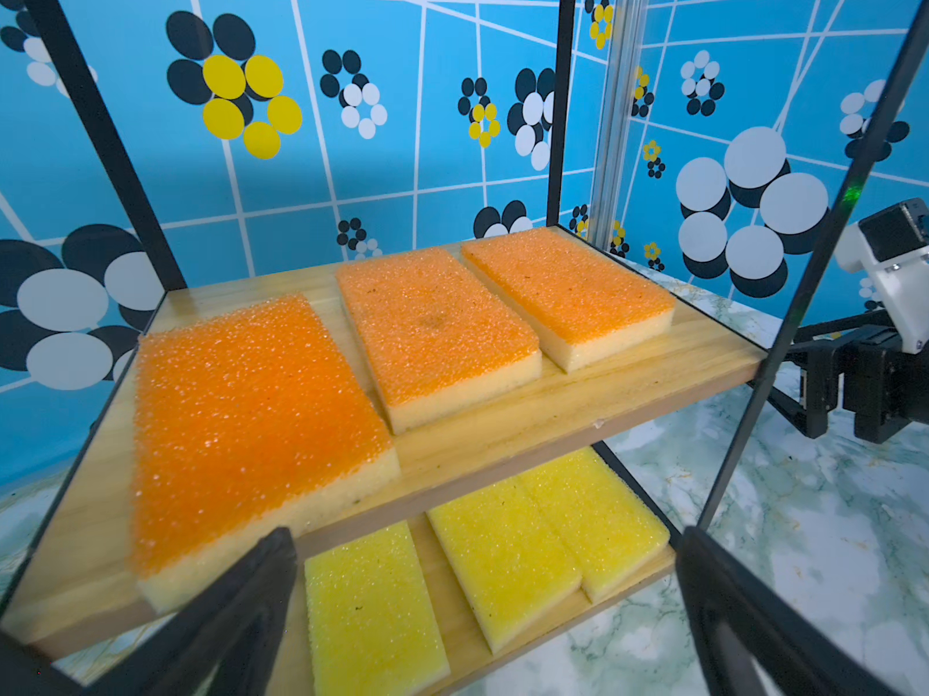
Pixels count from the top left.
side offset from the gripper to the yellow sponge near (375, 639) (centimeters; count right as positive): -6
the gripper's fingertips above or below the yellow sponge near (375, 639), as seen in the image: above
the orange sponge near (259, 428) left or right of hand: left
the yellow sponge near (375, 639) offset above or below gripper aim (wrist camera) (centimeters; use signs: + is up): -16
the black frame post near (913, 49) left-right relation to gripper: right
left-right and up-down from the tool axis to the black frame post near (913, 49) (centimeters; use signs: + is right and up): [14, 11]
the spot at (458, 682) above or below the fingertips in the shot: below
